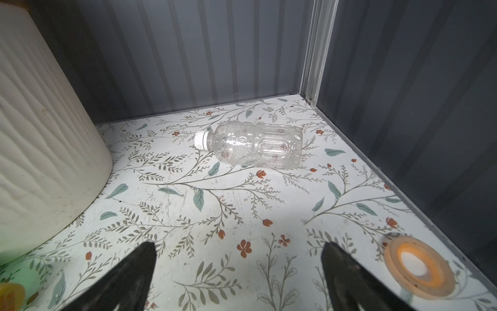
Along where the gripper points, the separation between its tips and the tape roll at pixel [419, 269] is 1.5 in.
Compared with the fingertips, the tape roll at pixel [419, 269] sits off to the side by 6.9 in to the right.
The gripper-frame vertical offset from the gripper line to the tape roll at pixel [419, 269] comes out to 3.3 in down.
